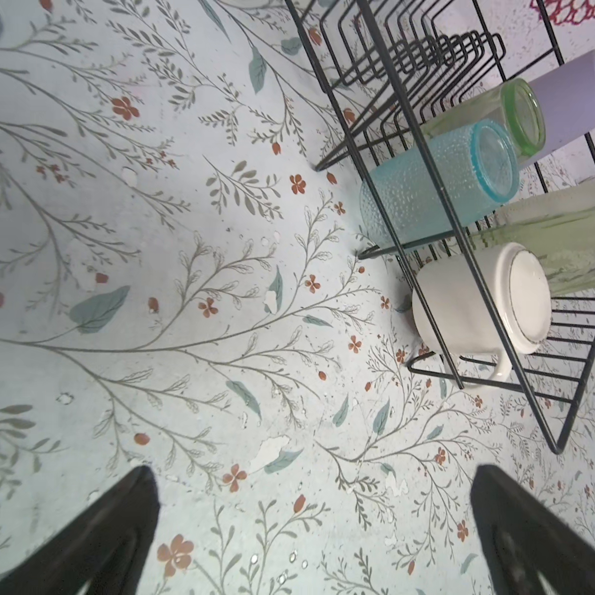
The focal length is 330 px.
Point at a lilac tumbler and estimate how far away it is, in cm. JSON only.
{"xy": [573, 89], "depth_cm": 30.4}
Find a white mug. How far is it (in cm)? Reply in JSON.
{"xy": [511, 269], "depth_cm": 24.6}
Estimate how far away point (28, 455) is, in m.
0.160
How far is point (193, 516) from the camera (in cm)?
19.6
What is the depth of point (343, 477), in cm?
26.1
